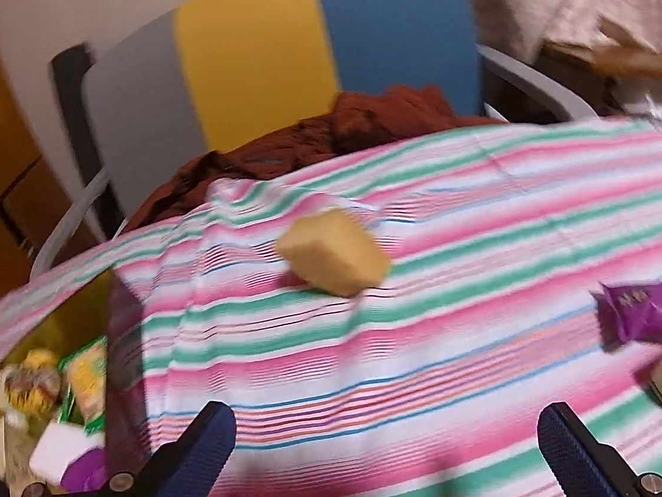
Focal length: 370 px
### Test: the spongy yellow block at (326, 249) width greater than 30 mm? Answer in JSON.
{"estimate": true}

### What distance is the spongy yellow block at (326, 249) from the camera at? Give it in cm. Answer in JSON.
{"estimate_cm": 24.4}

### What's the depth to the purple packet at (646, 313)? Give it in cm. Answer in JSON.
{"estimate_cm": 19.9}

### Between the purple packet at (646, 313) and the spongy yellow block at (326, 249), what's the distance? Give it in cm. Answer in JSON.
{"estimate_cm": 22.2}

